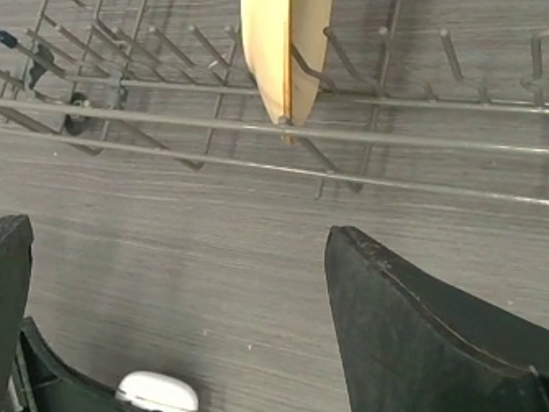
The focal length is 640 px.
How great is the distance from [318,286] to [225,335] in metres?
0.073

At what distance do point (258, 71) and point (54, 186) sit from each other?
0.294m

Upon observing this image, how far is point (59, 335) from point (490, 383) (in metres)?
0.460

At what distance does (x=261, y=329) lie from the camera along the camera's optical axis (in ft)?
1.412

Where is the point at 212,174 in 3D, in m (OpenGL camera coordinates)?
(-0.046, 0.023, -0.470)

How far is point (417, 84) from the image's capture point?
0.427 meters

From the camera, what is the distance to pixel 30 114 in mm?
549

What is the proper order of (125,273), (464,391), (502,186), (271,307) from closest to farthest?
(464,391), (502,186), (271,307), (125,273)

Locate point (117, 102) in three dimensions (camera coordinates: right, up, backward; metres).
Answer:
(-0.127, 0.084, -0.505)

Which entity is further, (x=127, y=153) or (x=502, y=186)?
(x=127, y=153)

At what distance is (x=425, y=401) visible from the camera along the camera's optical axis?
0.311 feet

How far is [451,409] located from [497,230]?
325mm

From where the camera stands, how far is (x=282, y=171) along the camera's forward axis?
0.444m

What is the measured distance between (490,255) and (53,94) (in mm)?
374

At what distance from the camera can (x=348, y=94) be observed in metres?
0.438

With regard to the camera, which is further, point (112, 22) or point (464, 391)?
point (112, 22)

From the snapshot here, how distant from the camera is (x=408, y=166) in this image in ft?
1.376

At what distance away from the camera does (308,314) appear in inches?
16.60

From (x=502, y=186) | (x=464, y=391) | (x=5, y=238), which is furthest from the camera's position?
(x=502, y=186)

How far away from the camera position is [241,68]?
0.477 meters

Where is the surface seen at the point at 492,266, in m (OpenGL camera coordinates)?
(0.123, -0.034, -0.390)

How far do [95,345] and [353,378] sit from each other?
1.238 feet

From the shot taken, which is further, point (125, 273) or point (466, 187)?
point (125, 273)
